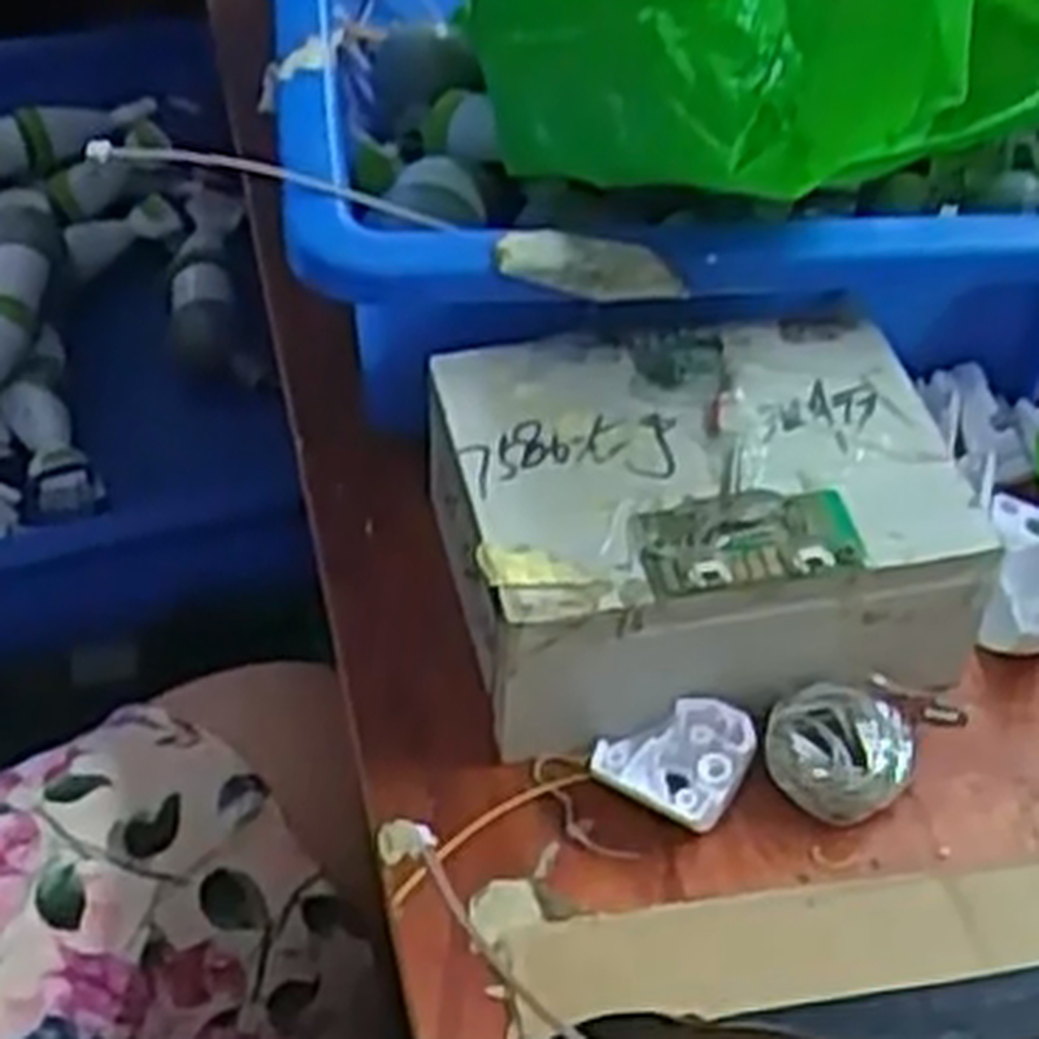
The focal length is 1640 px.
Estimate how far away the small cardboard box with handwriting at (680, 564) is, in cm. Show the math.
Edge pixels: (441, 538), (998, 538)
Physical size: about 13.9 cm
Size in the image = 998 - 441 = 557 px
Distance = focal length * physical size / size in the image = 1640 * 13.9 / 557 = 40.9 cm
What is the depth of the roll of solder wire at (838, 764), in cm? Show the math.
Edge pixels: (762, 754), (915, 754)
Physical size: about 3.6 cm
Size in the image = 915 - 762 = 153 px
Distance = focal length * physical size / size in the image = 1640 * 3.6 / 153 = 38.6 cm
